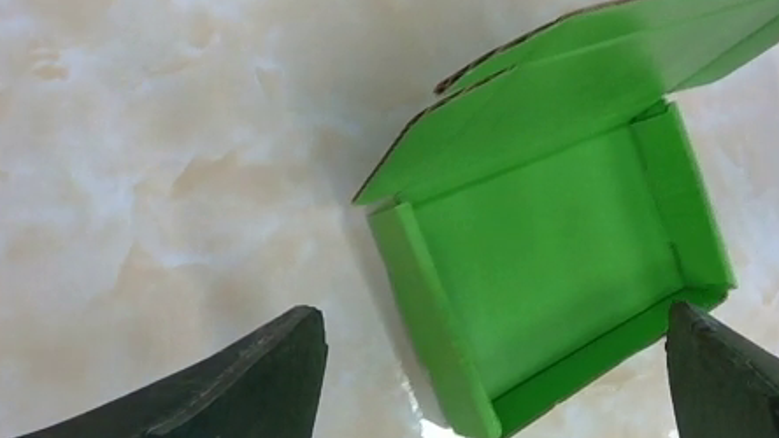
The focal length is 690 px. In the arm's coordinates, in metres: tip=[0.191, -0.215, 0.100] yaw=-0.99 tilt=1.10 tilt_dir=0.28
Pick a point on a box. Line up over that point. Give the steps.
Box: at (543, 225)
Where the gripper would land: (358, 326)
Error right in the picture ≈ 0.071 m
Error up in the picture ≈ 0.039 m
Picture right, in the arm's axes = (cos(yaw), sin(yaw)) = (cos(-0.99), sin(-0.99)) = (0.549, -0.836)
Picture up, in the arm's axes = (-sin(yaw), cos(yaw)) = (0.836, 0.549)
Move = error right × picture right + error up × picture up = 0.071 × (0.549, -0.836) + 0.039 × (0.836, 0.549) = (0.072, -0.038) m
Target = tip + move = (0.191, -0.215) + (0.072, -0.038) = (0.263, -0.253) m
Distance to move = √(0.072² + (-0.038)²) = 0.081 m
Lined up before the move (within 0.02 m)? 0.081 ≥ 0.02, so no
